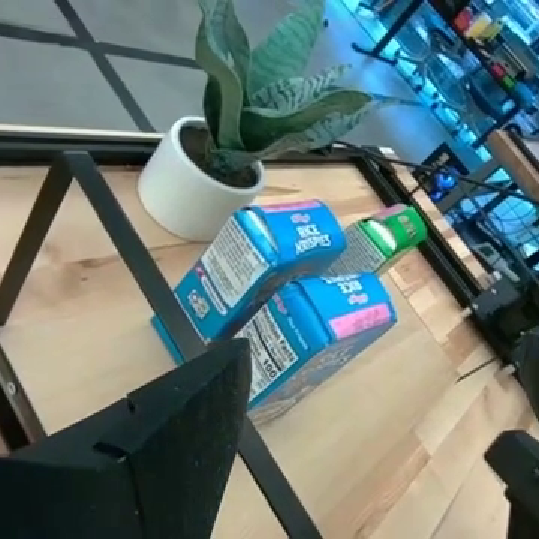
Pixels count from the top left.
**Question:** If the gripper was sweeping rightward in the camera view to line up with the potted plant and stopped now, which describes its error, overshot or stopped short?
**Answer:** overshot

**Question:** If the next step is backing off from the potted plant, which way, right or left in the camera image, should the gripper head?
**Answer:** right

